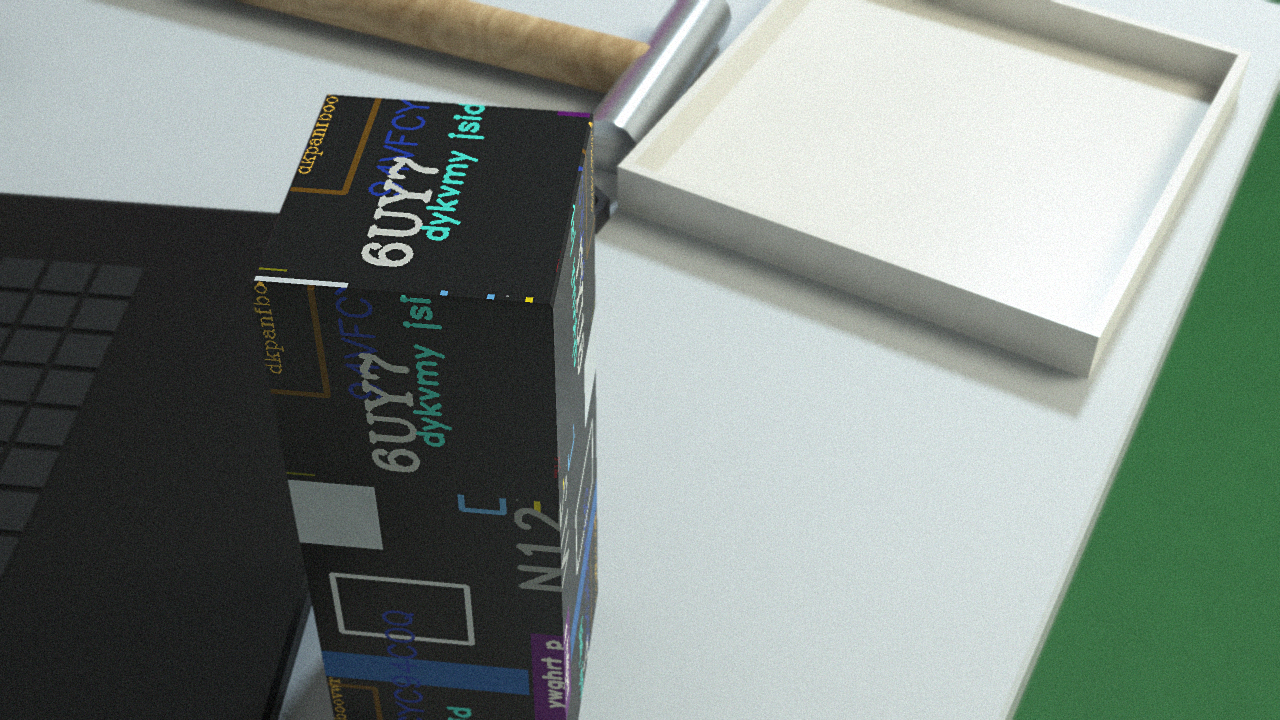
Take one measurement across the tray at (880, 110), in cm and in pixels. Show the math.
Real size ≈ 20.1 cm
Opposite edges: (722, 53), (1172, 216)
Apparent size = √((1172 − 722)² + (216 − 53)²) = 479 px
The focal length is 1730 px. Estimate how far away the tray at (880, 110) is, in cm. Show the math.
Depth = focal length × real size / apparent size = 1730 × 20.1 / 479 = 72.6 cm
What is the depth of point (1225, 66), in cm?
75.4
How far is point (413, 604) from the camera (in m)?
0.454
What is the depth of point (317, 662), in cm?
53.9
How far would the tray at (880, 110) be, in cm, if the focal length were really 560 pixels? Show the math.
Depth = focal length × real size / apparent size = 560 × 20.1 / 479 = 23.5 cm
